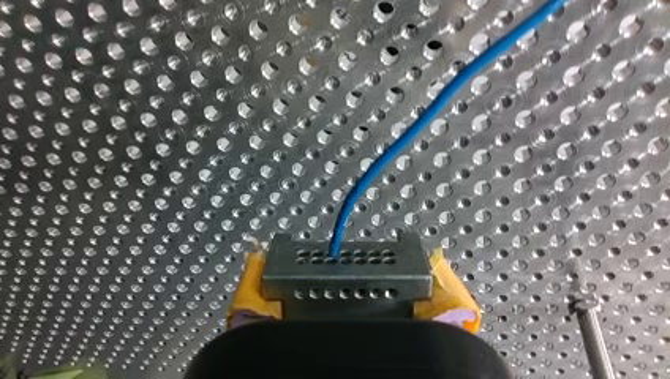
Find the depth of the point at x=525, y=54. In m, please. ~0.211 metres.
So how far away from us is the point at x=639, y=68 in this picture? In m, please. ~0.207 metres.
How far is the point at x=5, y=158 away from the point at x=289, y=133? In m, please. ~0.198 metres.
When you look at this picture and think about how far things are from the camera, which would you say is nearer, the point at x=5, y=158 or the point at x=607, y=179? The point at x=607, y=179.
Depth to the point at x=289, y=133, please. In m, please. ~0.260 metres.
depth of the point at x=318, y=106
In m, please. ~0.247 metres.
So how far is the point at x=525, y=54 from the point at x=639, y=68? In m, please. ~0.048 metres.
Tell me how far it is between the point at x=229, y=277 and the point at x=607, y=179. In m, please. ~0.247 metres.
